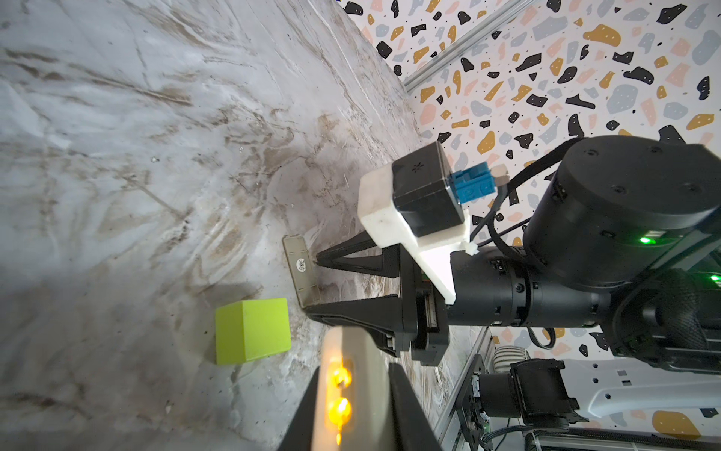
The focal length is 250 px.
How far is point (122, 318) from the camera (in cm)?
11.8
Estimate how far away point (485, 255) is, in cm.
18.4
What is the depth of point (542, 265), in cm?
15.5
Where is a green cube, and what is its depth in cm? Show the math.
Position in the image: (251, 323)
Opposite edges: (216, 333), (289, 328)
Size in the image = √((289 − 216)² + (333 − 328)²) = 73 px
True size ≈ 4.1 cm
Distance from the camera = focal length × true size / size in the image = 250 × 4.1 / 73 = 14.0 cm
